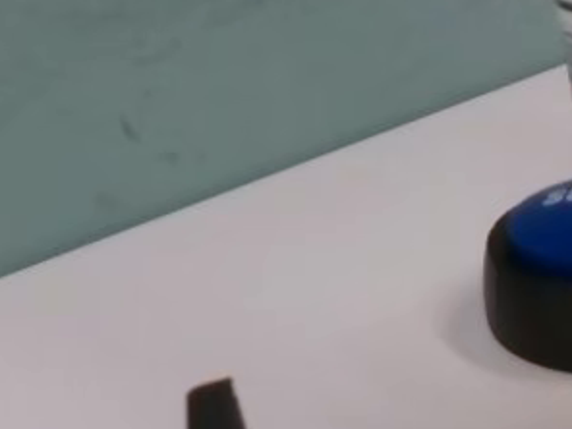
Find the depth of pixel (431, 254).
Maybe 46 cm.
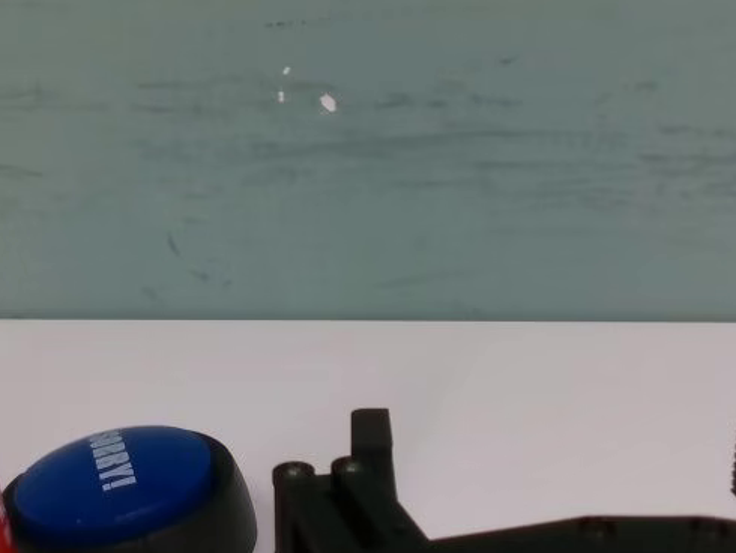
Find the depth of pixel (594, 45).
Maybe 44 cm.
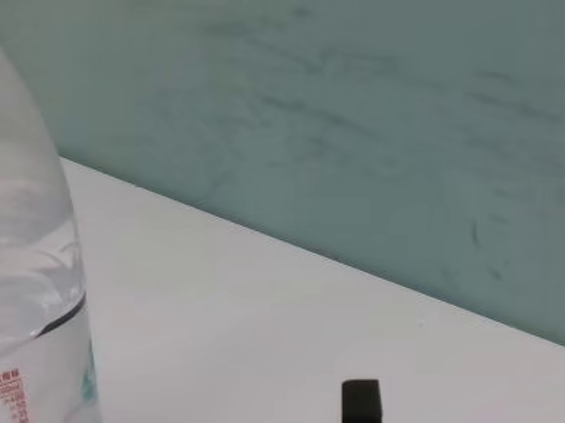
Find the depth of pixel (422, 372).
Maybe 45 cm.
